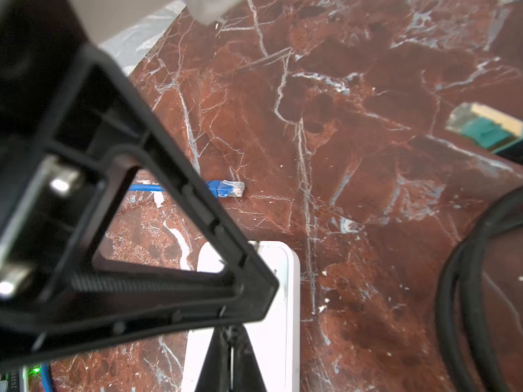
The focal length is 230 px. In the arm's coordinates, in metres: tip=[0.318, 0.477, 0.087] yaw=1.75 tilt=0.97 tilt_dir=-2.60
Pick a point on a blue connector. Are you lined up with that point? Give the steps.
Blue connector: at (222, 188)
Going straight down, the gripper lands at: (224, 335)
Error right in the image ≈ -0.031 m
Error up in the image ≈ 0.098 m
Image right, in the arm's axes = (cos(yaw), sin(yaw)) = (cos(1.75), sin(1.75)) = (-0.178, 0.984)
Image up, in the arm's axes = (-sin(yaw), cos(yaw)) = (-0.984, -0.178)
Move = error right × image right + error up × image up = -0.031 × (-0.178, 0.984) + 0.098 × (-0.984, -0.178) = (-0.091, -0.048) m
Goal = tip + move = (0.318, 0.477) + (-0.091, -0.048) = (0.227, 0.429) m
Distance to move = √((-0.091)² + (-0.048)²) = 0.103 m
Lined up (within 0.02 m)? 0.103 ≥ 0.02, so no
